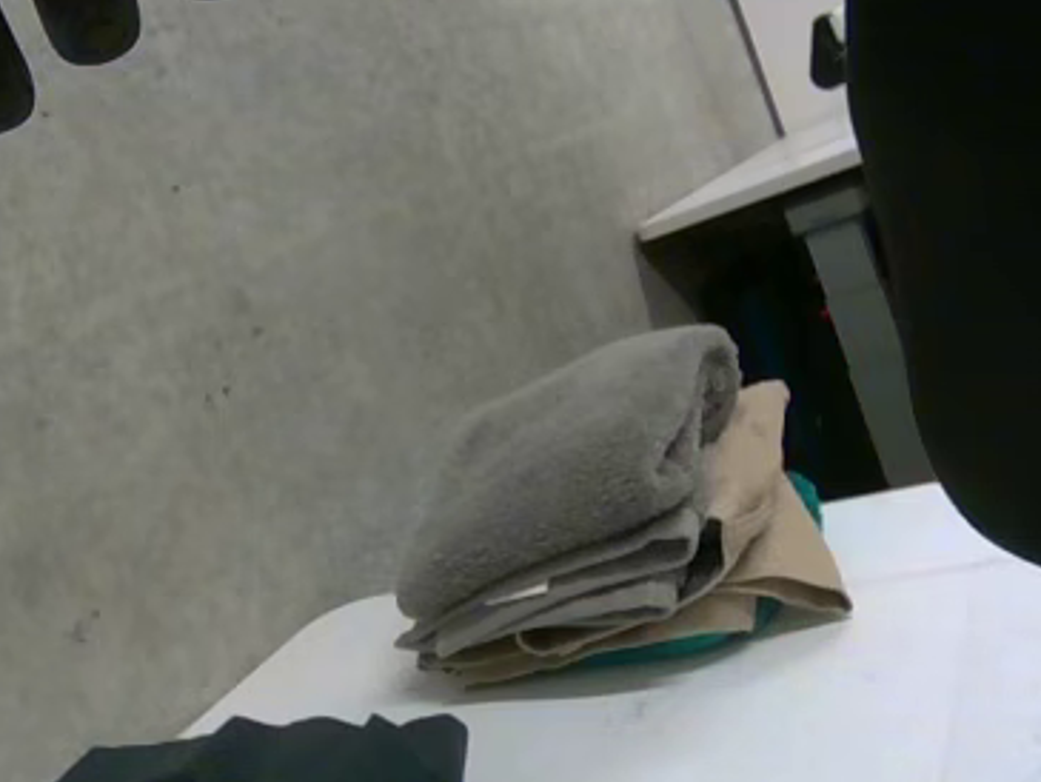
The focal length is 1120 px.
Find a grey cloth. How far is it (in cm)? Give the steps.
Pixel: (586, 455)
Opposite edges: (408, 550), (736, 390)
Apparent size = sqrt((736 - 408)^2 + (550 - 390)^2) = 365 px
Physical size ≈ 20.9 cm
Distance from the camera = focal length * physical size / apparent size = 1120 * 20.9 / 365 = 64.1 cm
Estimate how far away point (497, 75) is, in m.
1.514
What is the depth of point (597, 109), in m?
1.785
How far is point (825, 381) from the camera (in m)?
1.934
